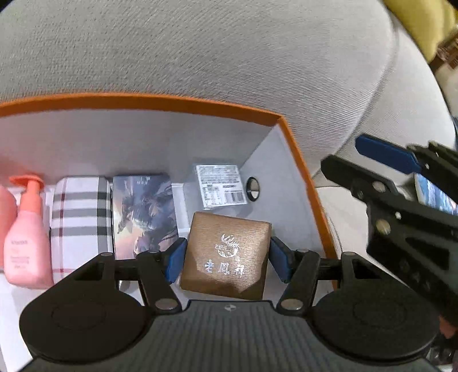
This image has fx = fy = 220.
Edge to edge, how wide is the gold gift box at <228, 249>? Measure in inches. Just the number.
2.0
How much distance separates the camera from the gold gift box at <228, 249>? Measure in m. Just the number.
0.127
